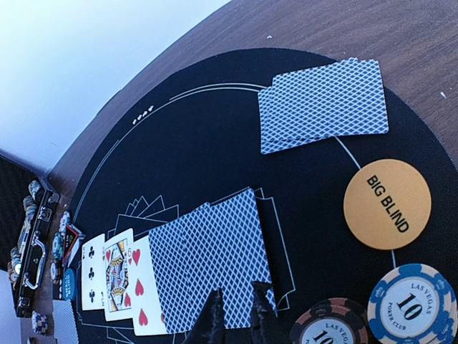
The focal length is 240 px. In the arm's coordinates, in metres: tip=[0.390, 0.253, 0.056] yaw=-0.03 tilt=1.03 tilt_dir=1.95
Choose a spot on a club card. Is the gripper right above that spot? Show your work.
Club card: at (93, 275)
Where the gripper would land: (276, 296)
Error right in the image ≈ -0.215 m
Error up in the image ≈ 0.009 m
Image right, in the arm's axes = (cos(yaw), sin(yaw)) = (cos(-0.03), sin(-0.03)) = (1.000, -0.030)
Image up, in the arm's axes = (-sin(yaw), cos(yaw)) = (0.030, 1.000)
Move = error right × image right + error up × image up = -0.215 × (1.000, -0.030) + 0.009 × (0.030, 1.000) = (-0.215, 0.015) m
Target = tip + move = (0.390, 0.253) + (-0.215, 0.015) = (0.175, 0.268) m
Distance to move = √((-0.215)² + 0.015²) = 0.216 m
Lined up (within 0.02 m)? 0.216 ≥ 0.02, so no
